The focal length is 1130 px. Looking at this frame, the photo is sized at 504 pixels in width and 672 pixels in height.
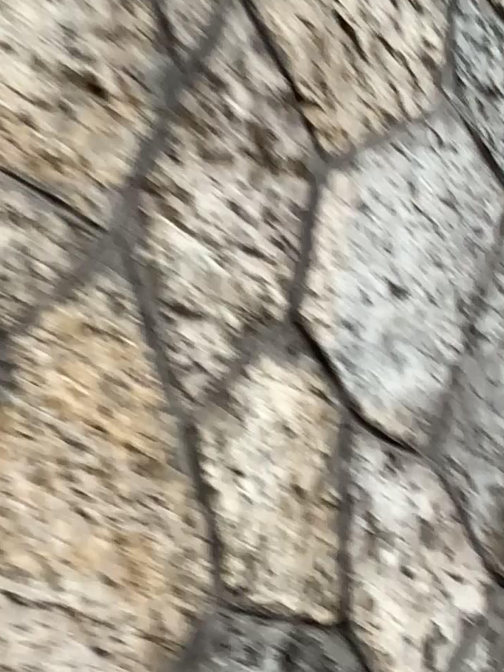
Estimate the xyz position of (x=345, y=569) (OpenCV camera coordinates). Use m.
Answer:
(0.12, 0.29, 1.41)

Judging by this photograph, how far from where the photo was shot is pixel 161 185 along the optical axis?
1237 mm

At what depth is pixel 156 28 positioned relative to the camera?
1.24 meters

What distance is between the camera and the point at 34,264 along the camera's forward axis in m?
1.12

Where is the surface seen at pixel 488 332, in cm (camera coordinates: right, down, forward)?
(34, 0, 163)

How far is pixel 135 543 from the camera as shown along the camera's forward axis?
1.20 meters

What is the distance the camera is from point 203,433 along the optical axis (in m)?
1.27

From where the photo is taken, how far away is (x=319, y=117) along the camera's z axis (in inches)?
55.1

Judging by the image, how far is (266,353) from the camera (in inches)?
52.6

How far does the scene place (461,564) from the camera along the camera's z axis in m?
1.56

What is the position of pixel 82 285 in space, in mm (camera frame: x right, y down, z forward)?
(-176, -52, 1163)

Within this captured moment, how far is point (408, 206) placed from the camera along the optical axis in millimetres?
1520
